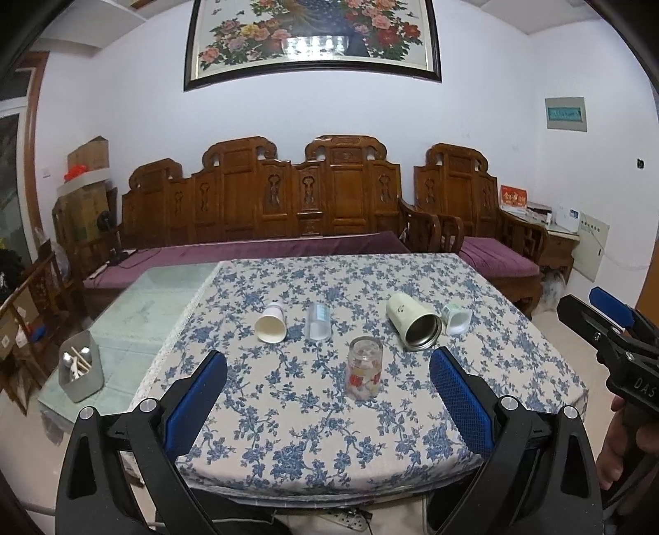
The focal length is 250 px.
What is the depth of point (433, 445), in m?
0.306
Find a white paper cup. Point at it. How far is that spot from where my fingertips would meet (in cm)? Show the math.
Where the fingertips would meet: at (328, 345), depth ≈ 13.1 cm
White paper cup: at (271, 323), depth ≈ 53.0 cm
Ahead = object depth - fingertip depth = 53.0 - 13.1 = 39.9 cm
Right of the fingertips ≈ -12.4 cm
Down from the fingertips ≈ 6.0 cm
Straight-line distance = √(ahead² + right² + down²) = √(39.9² + (-12.4)² + 6.0²) = 42.2 cm
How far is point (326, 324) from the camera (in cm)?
53.0
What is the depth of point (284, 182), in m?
1.515
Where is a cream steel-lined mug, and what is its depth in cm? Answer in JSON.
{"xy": [413, 321], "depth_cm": 47.4}
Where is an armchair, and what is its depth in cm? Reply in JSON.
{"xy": [478, 214], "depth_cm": 156.7}
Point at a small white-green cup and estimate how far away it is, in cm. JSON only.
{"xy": [456, 318], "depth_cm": 53.5}
